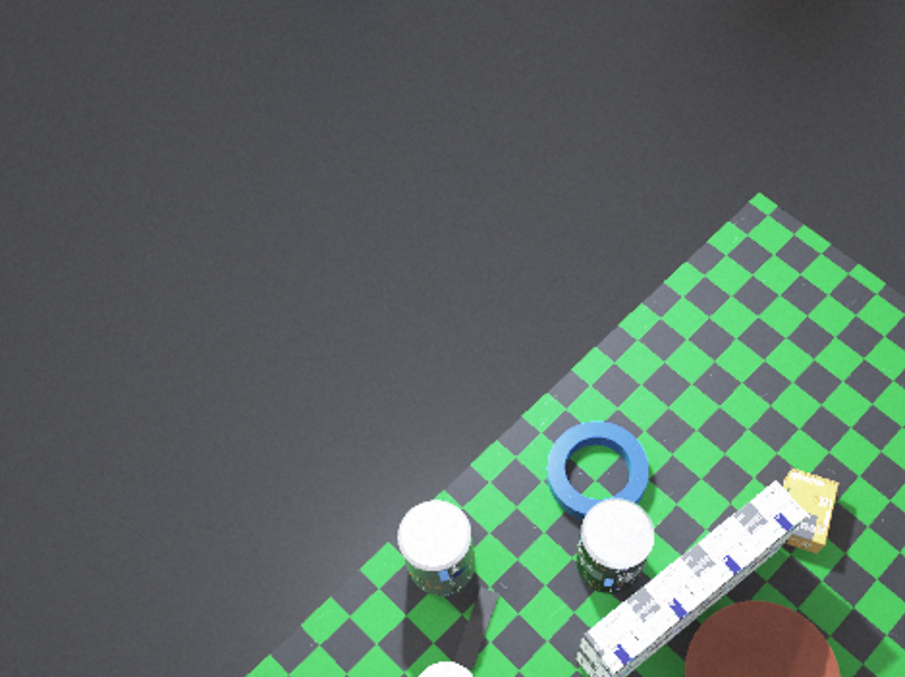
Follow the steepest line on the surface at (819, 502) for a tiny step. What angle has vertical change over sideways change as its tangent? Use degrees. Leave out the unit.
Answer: 0
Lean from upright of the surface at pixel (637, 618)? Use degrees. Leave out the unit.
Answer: 90
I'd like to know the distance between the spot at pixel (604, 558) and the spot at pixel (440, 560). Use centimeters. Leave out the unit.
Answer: 16
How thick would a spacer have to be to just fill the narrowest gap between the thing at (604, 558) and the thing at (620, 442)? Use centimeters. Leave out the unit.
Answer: 1
